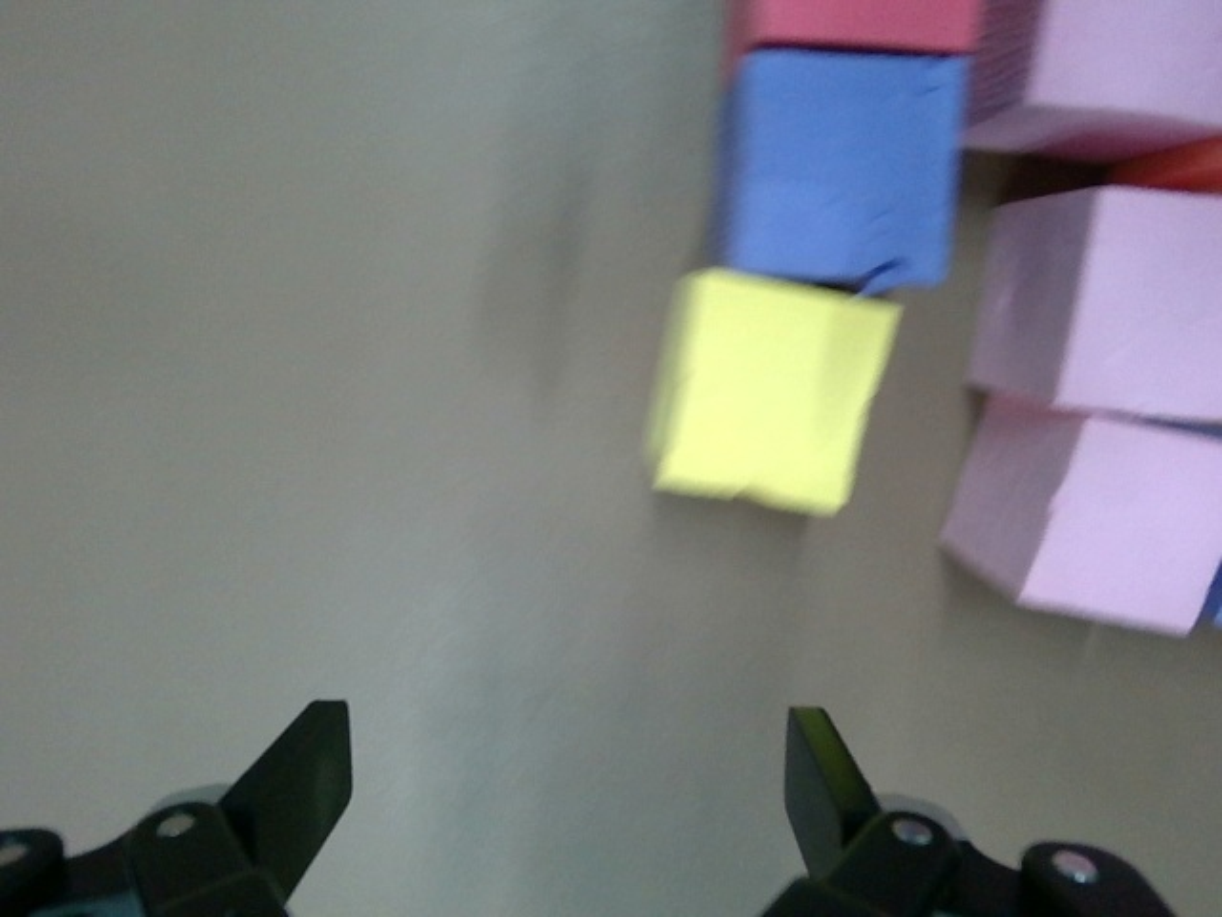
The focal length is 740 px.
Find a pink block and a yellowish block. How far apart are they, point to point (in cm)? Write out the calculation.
Pink block: pixel (1089, 516), depth ≈ 22.8 cm
Yellowish block: pixel (774, 363), depth ≈ 20.7 cm
Offset in the image plane ≈ 11.2 cm
Depth offset = 22.8 − 20.7 = 2.1 cm
Distance = √(offset in the image plane² + depth offset²) = √(11.2² + 2.1²) = 11.4 cm
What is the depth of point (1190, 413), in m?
0.22
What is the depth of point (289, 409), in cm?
27.3
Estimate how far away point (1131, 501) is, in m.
0.23
